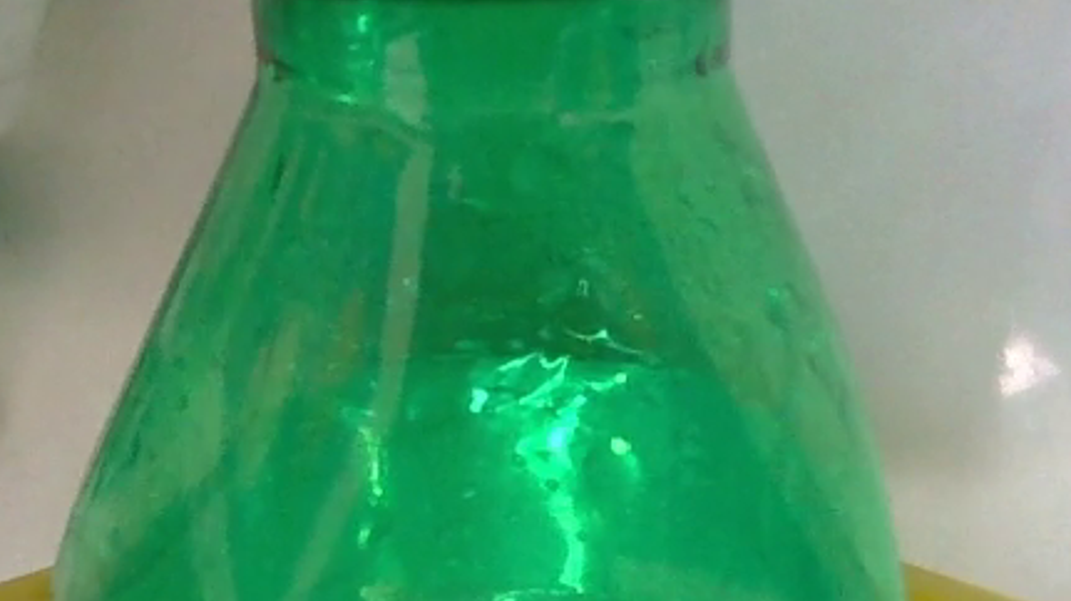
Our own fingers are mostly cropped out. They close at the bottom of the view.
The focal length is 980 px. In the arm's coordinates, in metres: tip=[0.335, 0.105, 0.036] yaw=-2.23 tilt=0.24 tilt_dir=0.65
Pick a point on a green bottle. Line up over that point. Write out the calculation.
Green bottle: at (498, 473)
Spot straight below the gripper: (547, 472)
Gap right in the picture ≈ 0.004 m
Gap up in the picture ≈ 0.034 m
Picture right, in the arm's axes = (cos(yaw), sin(yaw)) = (cos(-2.23), sin(-2.23)) = (-0.612, -0.790)
Picture up, in the arm's axes = (-sin(yaw), cos(yaw)) = (0.790, -0.612)
Move = gap right × picture right + gap up × picture up = 0.004 × (-0.612, -0.790) + 0.034 × (0.790, -0.612) = (0.024, -0.024) m
New position = tip + move = (0.335, 0.105) + (0.024, -0.024) = (0.359, 0.081) m
Length of the move = √(0.024² + (-0.024)²) = 0.034 m
Lined up to begin with (within 0.02 m)? 0.034 ≥ 0.02, so no
